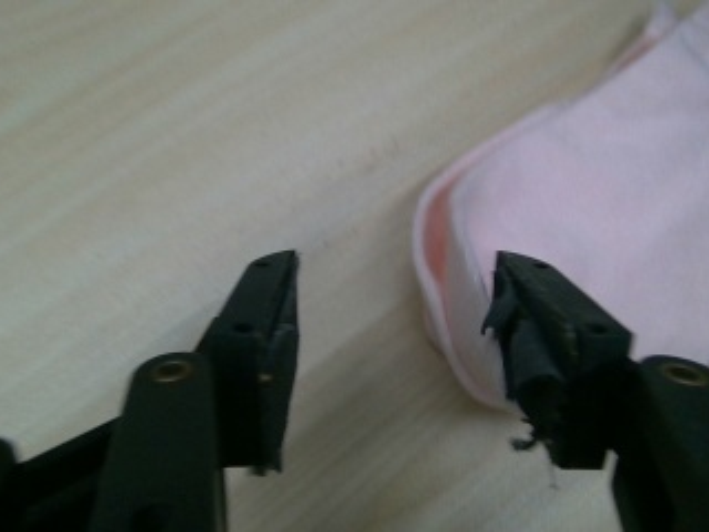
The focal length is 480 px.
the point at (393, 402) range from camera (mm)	129
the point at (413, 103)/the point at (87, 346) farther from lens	point at (413, 103)
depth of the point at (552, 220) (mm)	134
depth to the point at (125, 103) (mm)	157
